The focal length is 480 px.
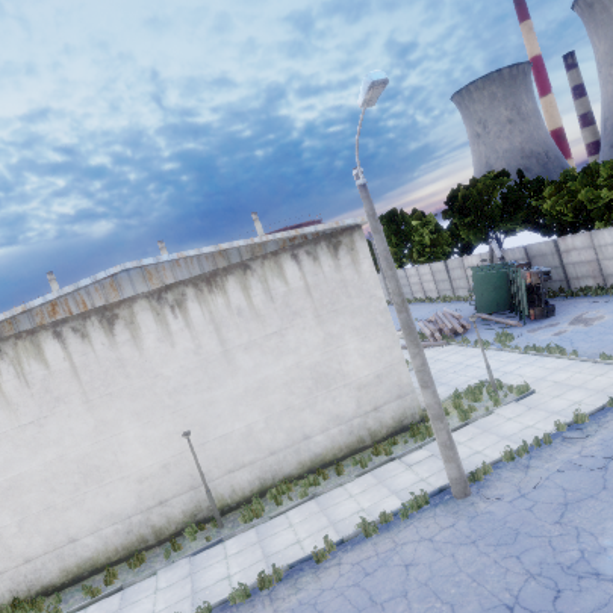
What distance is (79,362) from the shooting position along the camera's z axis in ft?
51.3

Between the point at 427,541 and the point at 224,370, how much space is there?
8.48 meters

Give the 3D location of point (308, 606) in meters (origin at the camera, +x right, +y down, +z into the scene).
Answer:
(0.05, 6.60, 10.62)

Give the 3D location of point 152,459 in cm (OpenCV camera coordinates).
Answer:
(-502, 503, 1610)

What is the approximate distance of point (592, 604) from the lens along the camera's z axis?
8030 millimetres

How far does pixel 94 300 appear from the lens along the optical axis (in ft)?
51.7

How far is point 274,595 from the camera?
1140 centimetres

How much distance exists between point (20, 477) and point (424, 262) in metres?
43.7

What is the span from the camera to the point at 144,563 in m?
15.3

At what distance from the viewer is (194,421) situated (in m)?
16.4

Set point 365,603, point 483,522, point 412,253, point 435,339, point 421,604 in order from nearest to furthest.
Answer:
point 421,604
point 365,603
point 483,522
point 435,339
point 412,253

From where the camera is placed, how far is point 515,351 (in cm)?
2290

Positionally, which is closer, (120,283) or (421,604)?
(421,604)

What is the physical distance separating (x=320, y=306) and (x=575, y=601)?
11403mm

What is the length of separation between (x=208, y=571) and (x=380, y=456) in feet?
21.7

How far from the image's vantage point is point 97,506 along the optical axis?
618 inches

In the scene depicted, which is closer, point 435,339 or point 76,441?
point 76,441

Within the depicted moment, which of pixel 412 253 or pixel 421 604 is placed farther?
pixel 412 253

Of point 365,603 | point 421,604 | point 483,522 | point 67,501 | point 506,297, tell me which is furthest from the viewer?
point 506,297

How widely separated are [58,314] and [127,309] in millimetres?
2021

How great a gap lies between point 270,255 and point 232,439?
650 cm

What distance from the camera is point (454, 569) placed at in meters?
10.1

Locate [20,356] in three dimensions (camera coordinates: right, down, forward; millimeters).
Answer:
(-8708, 1547, 15262)
